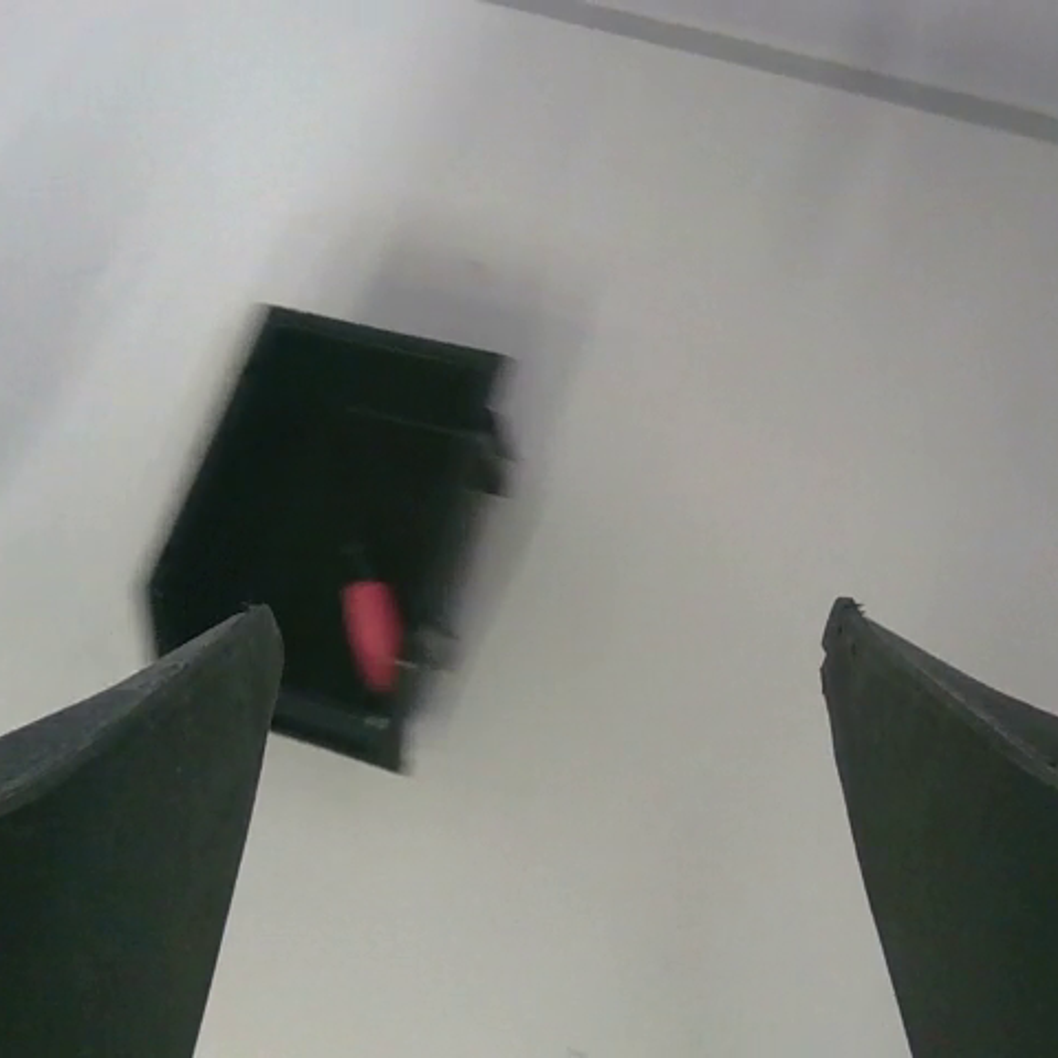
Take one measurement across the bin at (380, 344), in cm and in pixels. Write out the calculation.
Actual span ≈ 12.7 cm
Opposite edges: (193, 478), (467, 570)
Span in pixels = √((467 - 193)² + (570 - 478)²) = 289 px
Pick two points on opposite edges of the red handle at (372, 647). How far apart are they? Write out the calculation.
Actual span ≈ 4.9 cm
Opposite edges: (372, 580), (372, 688)
Span in pixels = 688 - 580 = 108 px
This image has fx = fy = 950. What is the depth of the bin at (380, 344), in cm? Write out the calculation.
Depth = focal length × actual span / span in pixels = 950 × 12.7 / 289 = 41.7 cm
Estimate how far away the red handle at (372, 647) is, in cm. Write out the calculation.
Depth = focal length × actual span / span in pixels = 950 × 4.9 / 108 = 43.1 cm
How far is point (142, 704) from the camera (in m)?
0.102
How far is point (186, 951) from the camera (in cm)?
11.0
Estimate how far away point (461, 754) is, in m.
0.425
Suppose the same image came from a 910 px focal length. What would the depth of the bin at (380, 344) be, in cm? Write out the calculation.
Depth = focal length × actual span / span in pixels = 910 × 12.7 / 289 = 40.0 cm
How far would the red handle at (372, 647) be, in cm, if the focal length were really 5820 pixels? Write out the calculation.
Depth = focal length × actual span / span in pixels = 5820 × 4.9 / 108 = 264.1 cm
